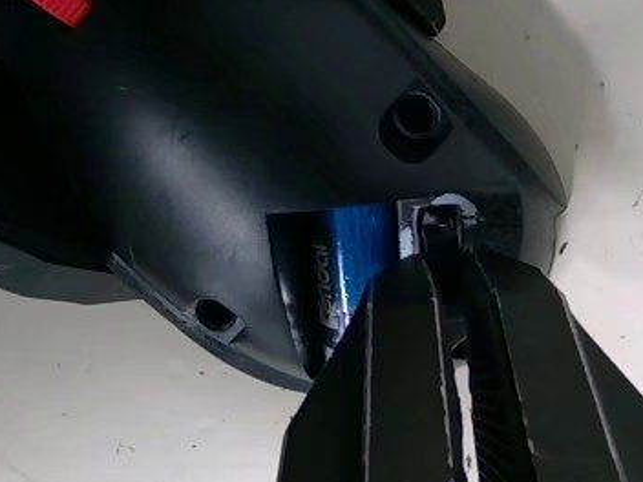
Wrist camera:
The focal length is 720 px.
Q: Work out how much farther the surface at [108, 57] lies from the camera than the surface at [320, 468] does. Give it in inches. Answer in a sentence.
A: Taking the surface at [320, 468] as the reference, the surface at [108, 57] is farther away by 1.4 inches.
Q: What's the camera depth reading for the surface at [432, 216]? Give it in inches. Answer in a sentence.
A: From the lens, the surface at [432, 216] is about 4.0 inches away.
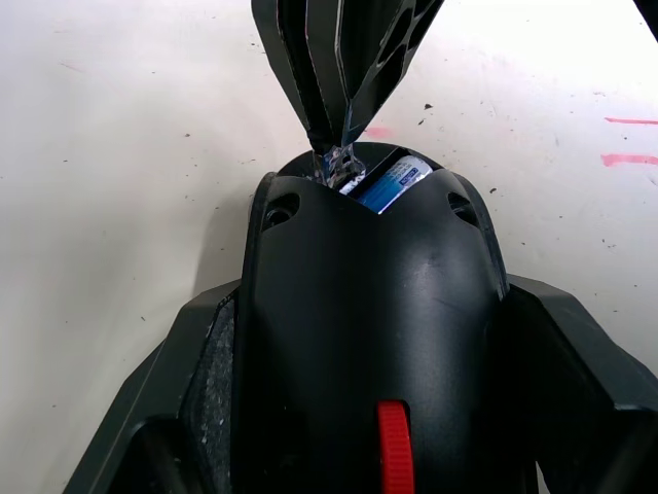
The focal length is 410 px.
Q: Work out how much farther the surface at [119, 266] lies from the camera than the surface at [288, 261] does. Give it in inches. Answer in a sentence.
A: Taking the surface at [288, 261] as the reference, the surface at [119, 266] is farther away by 0.9 inches.
Q: What's the camera depth reading for the surface at [376, 22]? Give it in inches. Answer in a sentence.
A: From the lens, the surface at [376, 22] is about 2.6 inches away.
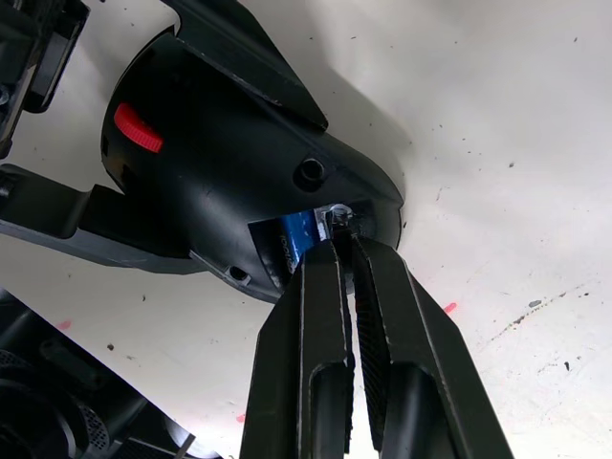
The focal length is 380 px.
Q: Work out how much farther the surface at [113, 412] lies from the camera than the surface at [418, 200] does. Give it in inches. Answer in a sentence.
A: Taking the surface at [418, 200] as the reference, the surface at [113, 412] is farther away by 7.9 inches.
Q: What's the camera depth reading for the surface at [229, 362]? Give it in inches. Answer in a sentence.
A: From the lens, the surface at [229, 362] is about 6.7 inches away.
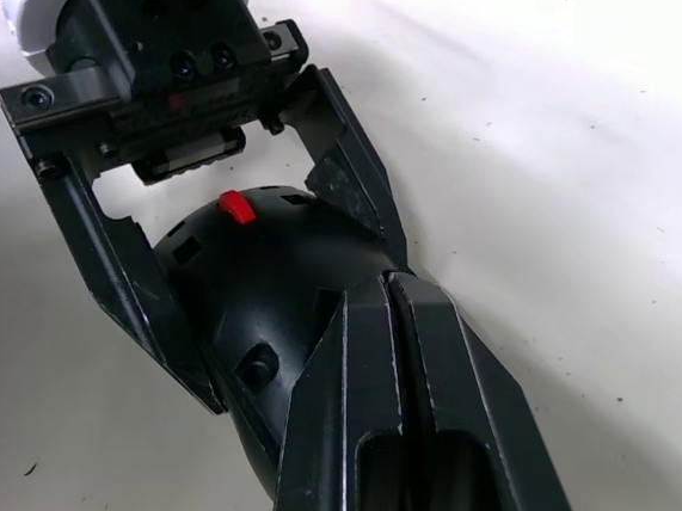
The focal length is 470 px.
Q: What's the camera depth reading for the surface at [529, 264]? Give it in inches. Answer in a sentence.
A: From the lens, the surface at [529, 264] is about 6.0 inches away.
